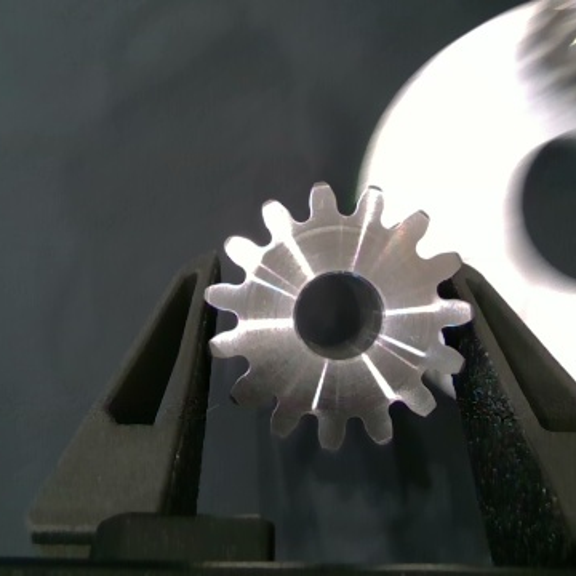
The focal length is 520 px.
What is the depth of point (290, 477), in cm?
17.5
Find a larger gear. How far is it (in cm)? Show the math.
Location: (344, 360)
Edges: (321, 184), (353, 417)
Span in the image = √((353 − 321)² + (417 − 184)²) = 235 px
Actual span ≈ 4.3 cm
Depth = focal length × actual span / span in the image = 520 × 4.3 / 235 = 9.5 cm
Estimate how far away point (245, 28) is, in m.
0.182
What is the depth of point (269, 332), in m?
0.094
